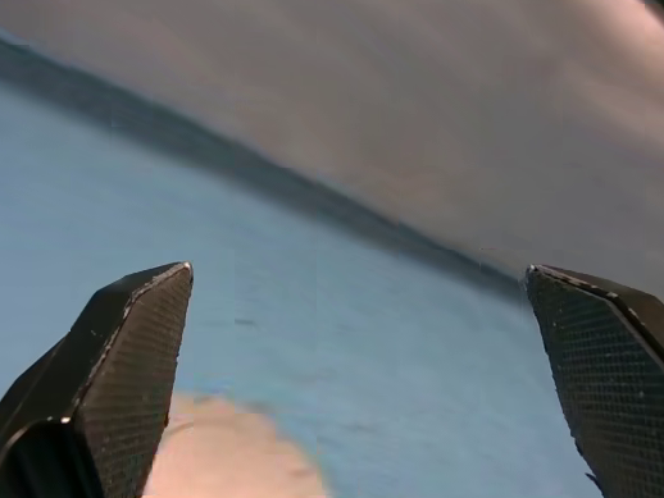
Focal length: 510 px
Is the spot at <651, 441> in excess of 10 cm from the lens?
No.
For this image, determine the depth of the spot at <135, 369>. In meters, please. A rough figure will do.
The spot at <135, 369> sits about 0.08 m away.
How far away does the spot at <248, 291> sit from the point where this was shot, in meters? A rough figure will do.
Roughly 0.35 m from the viewpoint.
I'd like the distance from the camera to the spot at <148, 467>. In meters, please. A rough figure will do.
The depth is 0.08 m.
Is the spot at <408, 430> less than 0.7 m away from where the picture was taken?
Yes.
